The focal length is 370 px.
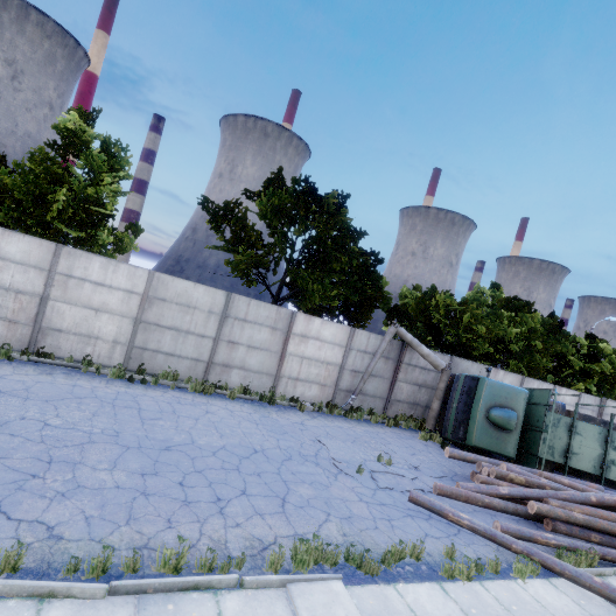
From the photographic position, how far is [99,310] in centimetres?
1277

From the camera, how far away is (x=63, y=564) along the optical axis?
4663 mm

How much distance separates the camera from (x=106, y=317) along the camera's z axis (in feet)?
42.3

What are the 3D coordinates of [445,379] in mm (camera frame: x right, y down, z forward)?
(6262, 3301, 17196)

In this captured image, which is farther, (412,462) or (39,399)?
(412,462)

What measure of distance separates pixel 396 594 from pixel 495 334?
1874 centimetres

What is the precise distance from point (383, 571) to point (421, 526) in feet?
7.74

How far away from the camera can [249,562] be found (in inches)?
223

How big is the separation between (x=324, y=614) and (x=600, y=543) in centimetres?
954

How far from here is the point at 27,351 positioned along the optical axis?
1142cm

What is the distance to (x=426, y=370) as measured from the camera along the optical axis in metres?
18.4

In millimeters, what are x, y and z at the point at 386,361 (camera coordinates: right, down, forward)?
(3703, 2522, 17683)

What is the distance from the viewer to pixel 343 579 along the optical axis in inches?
234

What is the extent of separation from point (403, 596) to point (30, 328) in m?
12.8

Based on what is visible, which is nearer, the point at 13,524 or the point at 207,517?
the point at 13,524

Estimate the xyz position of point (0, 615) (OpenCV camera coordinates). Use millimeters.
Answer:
(-3224, 3225, 3827)

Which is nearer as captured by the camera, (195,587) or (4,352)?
(195,587)

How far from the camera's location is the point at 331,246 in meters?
16.9

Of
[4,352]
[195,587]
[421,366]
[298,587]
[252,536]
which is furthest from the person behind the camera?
[421,366]

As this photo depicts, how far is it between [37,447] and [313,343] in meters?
10.7

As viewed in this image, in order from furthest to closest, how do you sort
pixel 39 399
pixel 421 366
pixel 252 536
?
1. pixel 421 366
2. pixel 39 399
3. pixel 252 536

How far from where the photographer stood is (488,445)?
14657 millimetres

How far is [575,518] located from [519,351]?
14.8 meters
